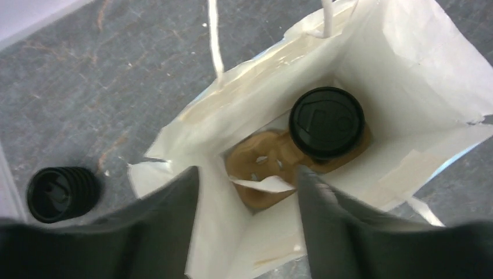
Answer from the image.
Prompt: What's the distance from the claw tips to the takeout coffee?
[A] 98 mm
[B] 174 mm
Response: B

